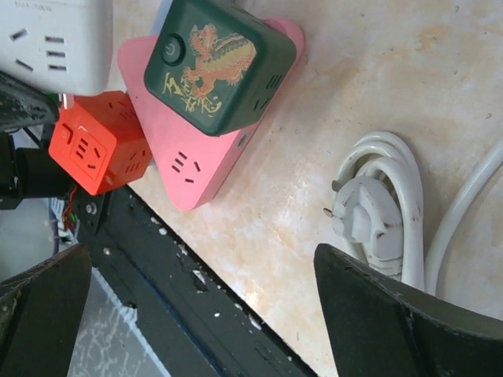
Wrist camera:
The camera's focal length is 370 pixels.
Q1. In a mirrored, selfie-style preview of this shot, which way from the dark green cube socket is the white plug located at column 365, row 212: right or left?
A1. Left

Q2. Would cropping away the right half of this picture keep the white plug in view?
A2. No

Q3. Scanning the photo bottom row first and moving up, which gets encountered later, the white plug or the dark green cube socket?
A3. The dark green cube socket

